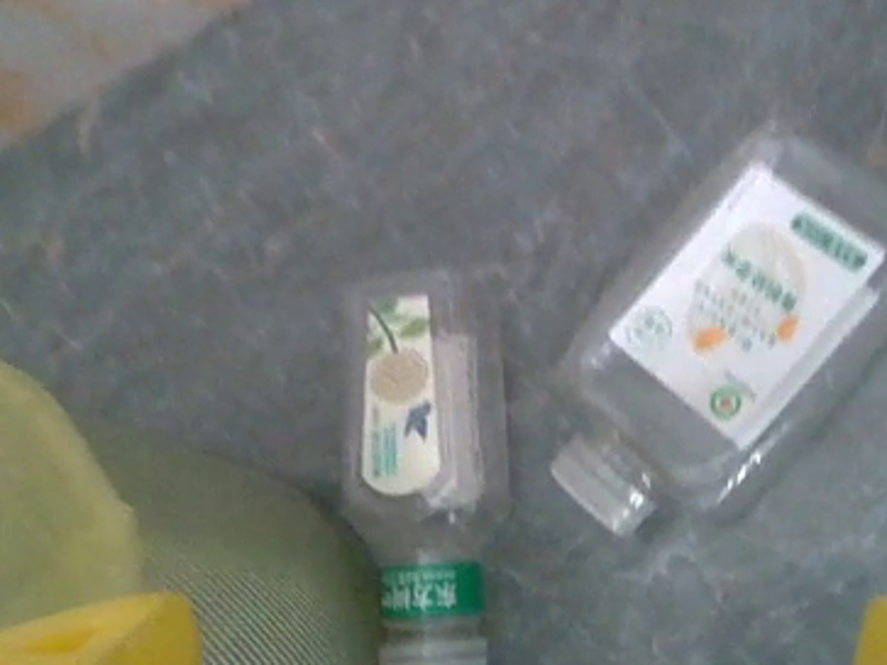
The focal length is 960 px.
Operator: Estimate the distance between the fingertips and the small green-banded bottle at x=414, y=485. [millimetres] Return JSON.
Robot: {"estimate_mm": 272}
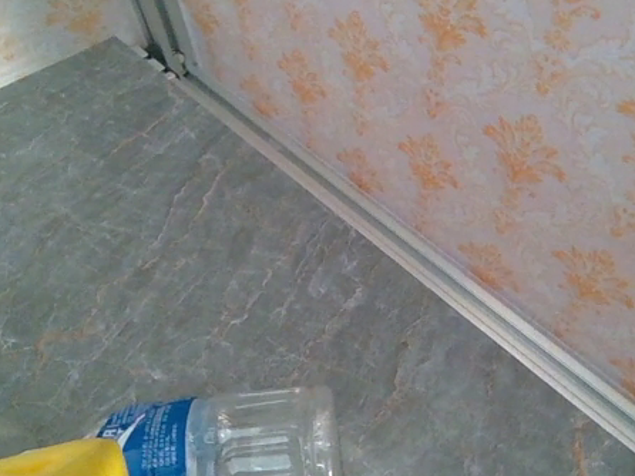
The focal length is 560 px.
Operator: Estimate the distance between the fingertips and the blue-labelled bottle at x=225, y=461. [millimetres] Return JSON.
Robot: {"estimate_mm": 210}
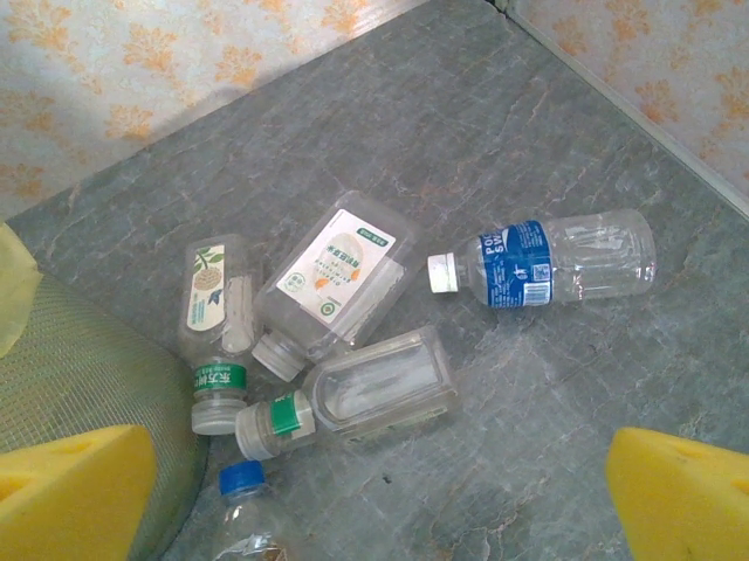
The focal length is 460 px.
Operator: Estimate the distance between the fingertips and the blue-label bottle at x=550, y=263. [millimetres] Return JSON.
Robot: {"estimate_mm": 267}
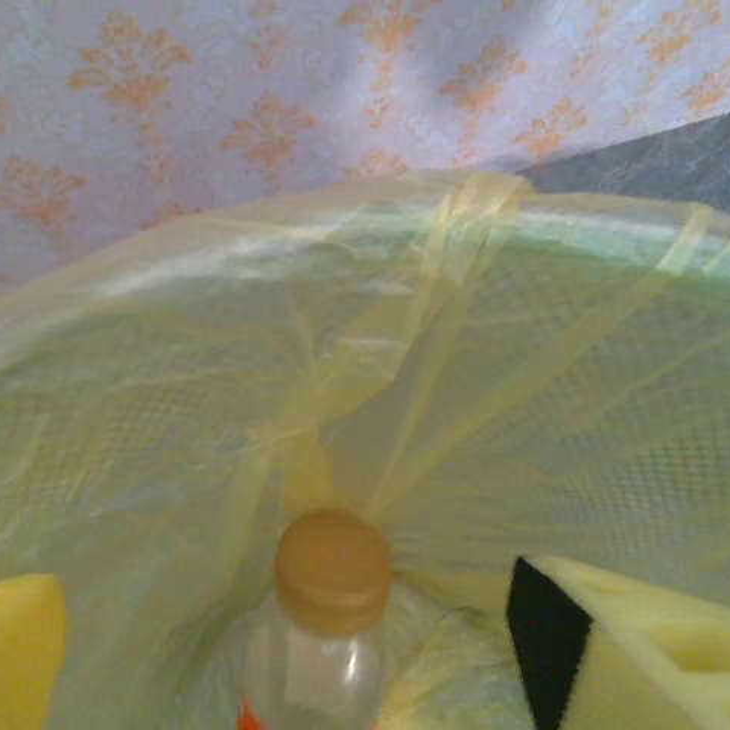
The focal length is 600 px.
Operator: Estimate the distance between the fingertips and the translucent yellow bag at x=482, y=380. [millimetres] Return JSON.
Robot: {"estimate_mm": 64}
